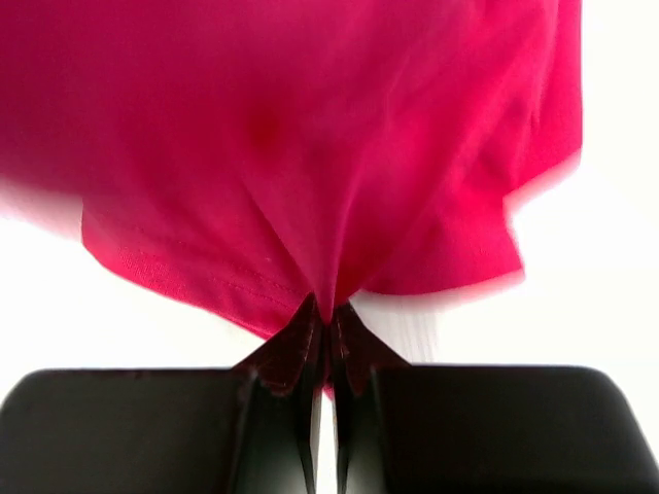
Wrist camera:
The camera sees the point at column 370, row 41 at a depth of 12.1 cm.
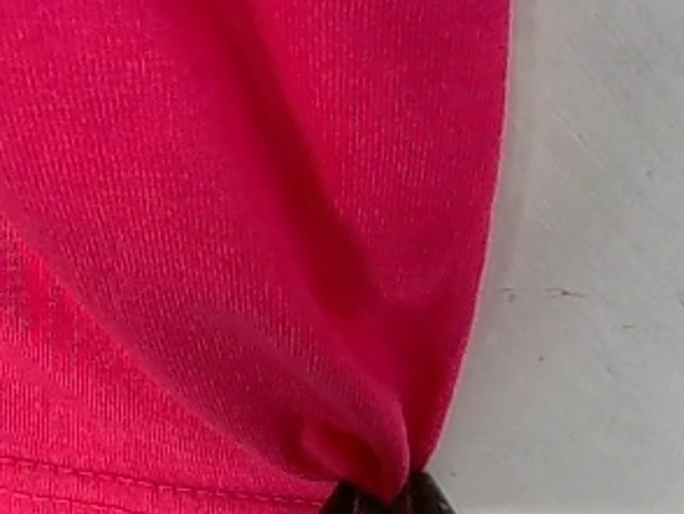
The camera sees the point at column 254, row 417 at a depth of 12.6 cm.
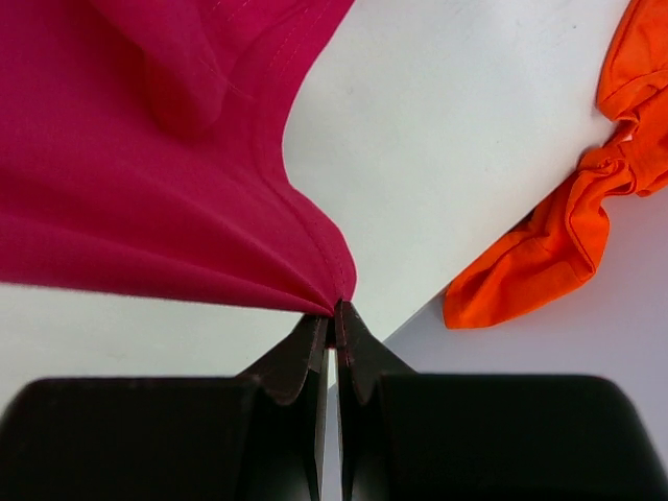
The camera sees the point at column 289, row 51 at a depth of 19.1 cm.
